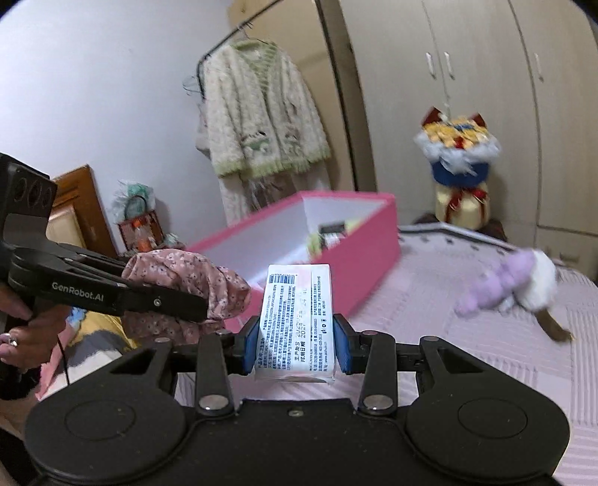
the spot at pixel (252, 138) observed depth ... 106.2 centimetres.
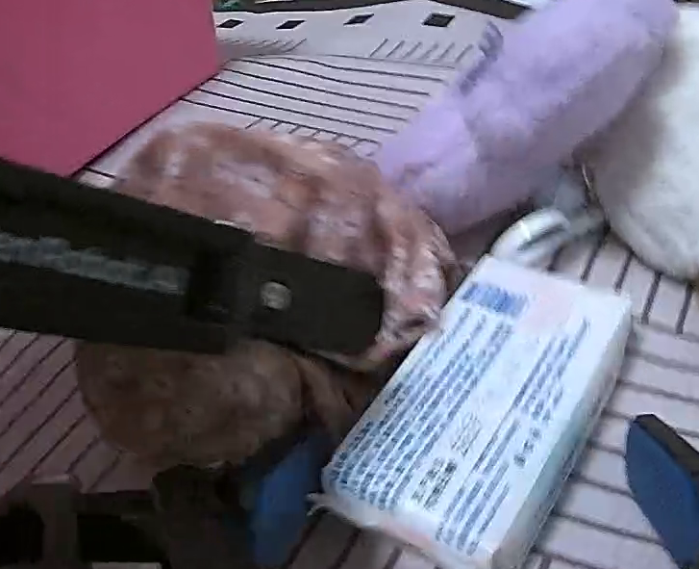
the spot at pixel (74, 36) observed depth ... 26.3 centimetres.
